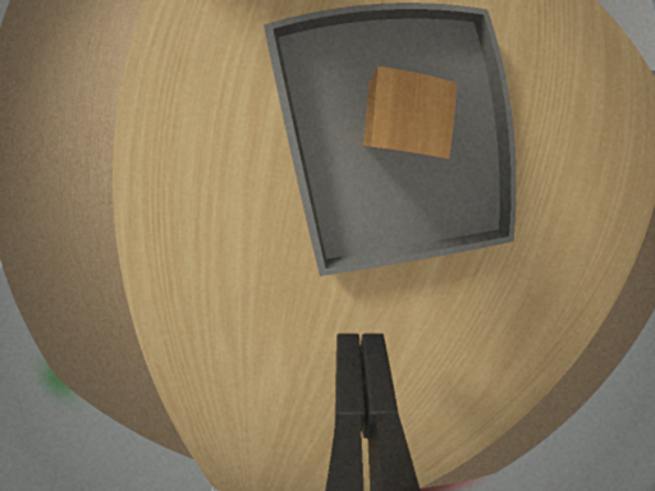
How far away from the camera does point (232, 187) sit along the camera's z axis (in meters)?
0.136

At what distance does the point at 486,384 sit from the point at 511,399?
0.264 feet

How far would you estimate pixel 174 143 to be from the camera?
0.126 meters

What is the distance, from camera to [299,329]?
0.569ft

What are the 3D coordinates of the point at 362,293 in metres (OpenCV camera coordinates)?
(0.022, 0.030, 0.159)

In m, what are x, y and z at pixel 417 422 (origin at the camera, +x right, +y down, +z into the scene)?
(0.101, 0.199, 0.227)

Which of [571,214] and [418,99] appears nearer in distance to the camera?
[418,99]

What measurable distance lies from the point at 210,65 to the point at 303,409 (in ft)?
0.950

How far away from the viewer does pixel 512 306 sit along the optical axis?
16.0 cm

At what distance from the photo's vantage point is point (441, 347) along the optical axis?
177 mm

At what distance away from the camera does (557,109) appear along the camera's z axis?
10.2 cm

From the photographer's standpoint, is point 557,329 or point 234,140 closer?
point 234,140

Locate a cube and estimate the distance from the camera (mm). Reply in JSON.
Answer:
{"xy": [410, 113], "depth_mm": 85}

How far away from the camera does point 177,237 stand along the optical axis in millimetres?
150

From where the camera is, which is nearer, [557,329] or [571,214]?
[571,214]

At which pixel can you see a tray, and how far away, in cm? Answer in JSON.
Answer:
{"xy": [386, 184], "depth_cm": 12.9}

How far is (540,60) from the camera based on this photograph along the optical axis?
0.091 metres

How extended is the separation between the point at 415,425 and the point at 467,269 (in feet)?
0.674
